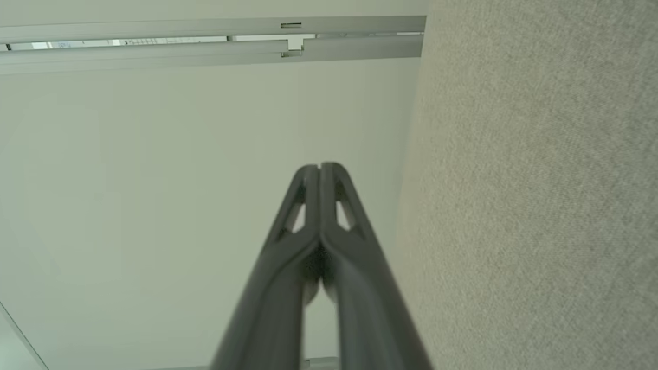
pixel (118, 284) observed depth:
93.3 centimetres
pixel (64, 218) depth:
79.7 centimetres
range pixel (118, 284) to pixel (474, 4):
93.3 centimetres
